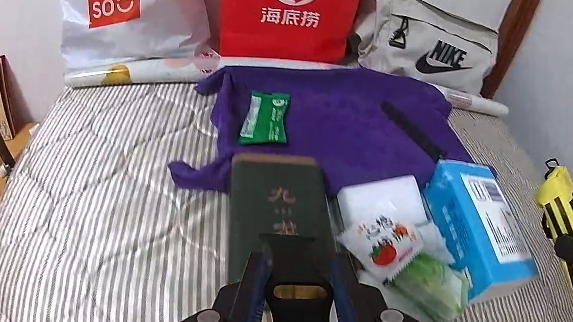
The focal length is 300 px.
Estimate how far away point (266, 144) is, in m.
0.34
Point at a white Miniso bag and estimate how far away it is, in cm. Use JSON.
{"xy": [131, 0], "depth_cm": 30.3}
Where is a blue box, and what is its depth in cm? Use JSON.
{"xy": [472, 212], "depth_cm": 26.9}
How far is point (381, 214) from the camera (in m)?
0.27
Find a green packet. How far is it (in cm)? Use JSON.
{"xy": [264, 123], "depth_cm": 36.6}
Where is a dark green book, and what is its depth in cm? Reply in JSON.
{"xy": [277, 193], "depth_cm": 23.3}
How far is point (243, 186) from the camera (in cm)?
23.2
